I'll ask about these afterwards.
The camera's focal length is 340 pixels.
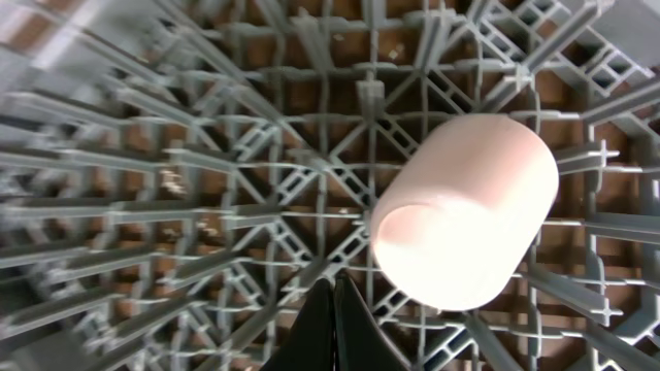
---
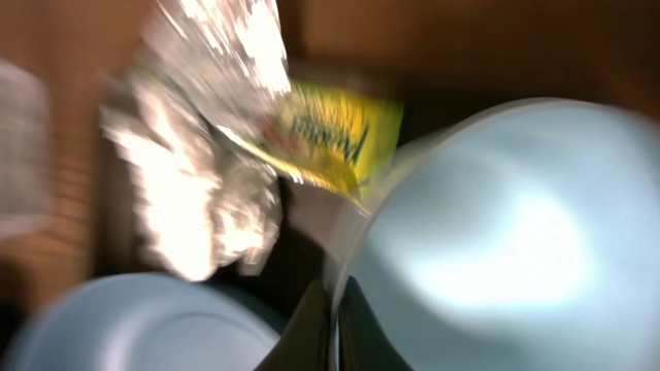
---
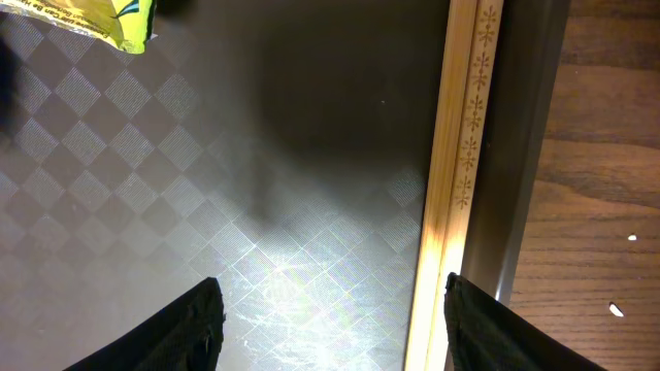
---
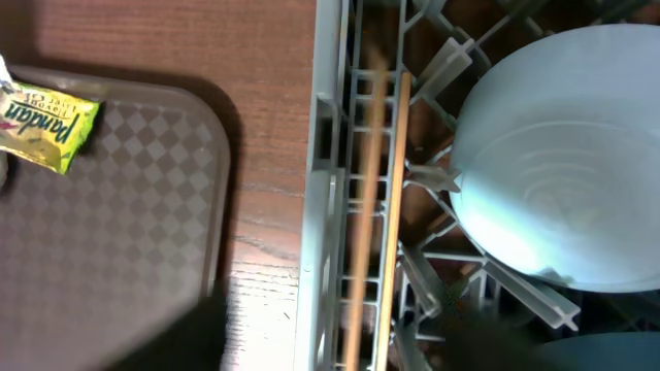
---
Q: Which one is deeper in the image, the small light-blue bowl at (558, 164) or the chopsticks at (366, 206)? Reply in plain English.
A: The chopsticks is the more distant one.
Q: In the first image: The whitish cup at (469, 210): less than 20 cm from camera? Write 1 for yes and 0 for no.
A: 1
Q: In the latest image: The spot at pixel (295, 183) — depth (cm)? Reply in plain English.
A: Estimated at 23.9 cm.
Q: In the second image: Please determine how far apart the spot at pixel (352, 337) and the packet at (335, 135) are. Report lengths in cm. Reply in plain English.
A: Roughly 13.5 cm.
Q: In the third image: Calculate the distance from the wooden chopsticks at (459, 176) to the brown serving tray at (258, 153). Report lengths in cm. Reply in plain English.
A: 7.1 cm
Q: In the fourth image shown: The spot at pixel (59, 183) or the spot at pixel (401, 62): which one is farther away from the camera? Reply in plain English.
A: I think the spot at pixel (59, 183).
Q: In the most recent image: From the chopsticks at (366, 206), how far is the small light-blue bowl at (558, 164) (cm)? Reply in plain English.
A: Around 11.4 cm.
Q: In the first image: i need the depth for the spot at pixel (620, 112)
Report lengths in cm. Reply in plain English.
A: 19.8 cm.
